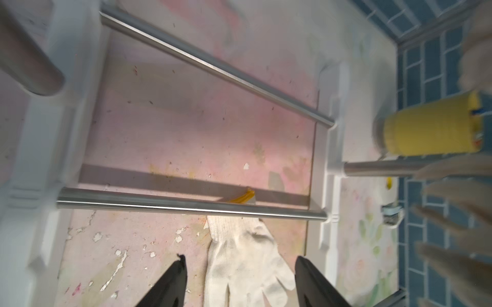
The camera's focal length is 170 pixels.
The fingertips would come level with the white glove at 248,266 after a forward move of 9.4 cm.
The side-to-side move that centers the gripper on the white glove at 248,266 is 1.2 cm right.
